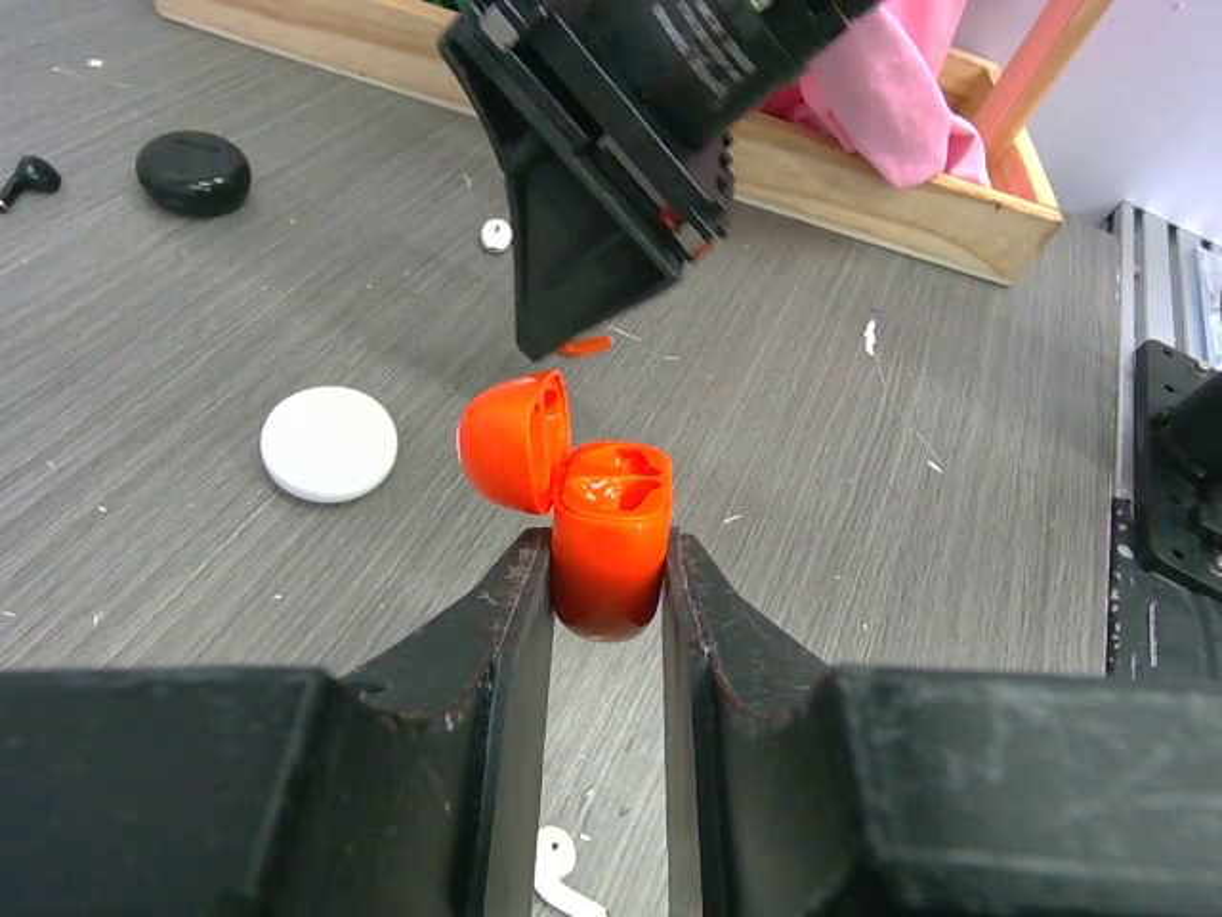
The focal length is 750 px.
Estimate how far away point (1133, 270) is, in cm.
55.8
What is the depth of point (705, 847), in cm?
7.2
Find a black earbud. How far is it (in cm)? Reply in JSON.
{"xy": [29, 182], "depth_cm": 33.4}
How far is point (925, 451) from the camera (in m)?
0.381
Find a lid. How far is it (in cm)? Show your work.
Pixel: (510, 440)
Endpoints: (510, 380), (518, 511)
Span in pixels = sqrt((518 - 510)^2 + (511 - 380)^2) = 131 px
Actual span ≈ 2.3 cm
Distance from the camera = focal length * actual span / span in pixels = 750 * 2.3 / 131 = 13.2 cm
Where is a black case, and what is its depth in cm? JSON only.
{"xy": [193, 172], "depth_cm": 34.5}
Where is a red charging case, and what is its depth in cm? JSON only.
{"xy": [611, 575], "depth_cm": 12.5}
